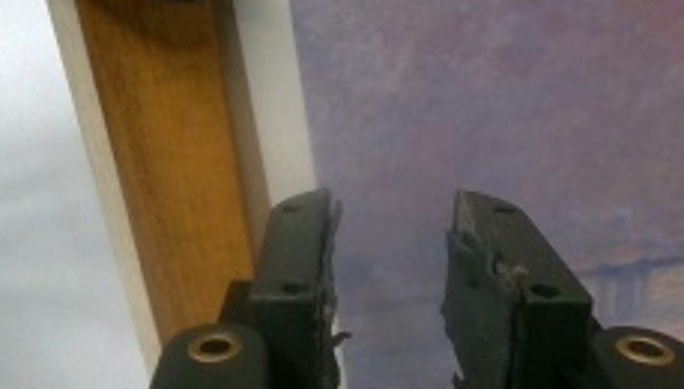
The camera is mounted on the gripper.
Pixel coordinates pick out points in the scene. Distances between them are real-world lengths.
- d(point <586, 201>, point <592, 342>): 78 millimeters
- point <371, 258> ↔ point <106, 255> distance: 169 millimeters
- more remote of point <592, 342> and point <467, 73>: point <467, 73>
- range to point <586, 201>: 142 millimeters
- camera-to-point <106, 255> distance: 269 millimeters
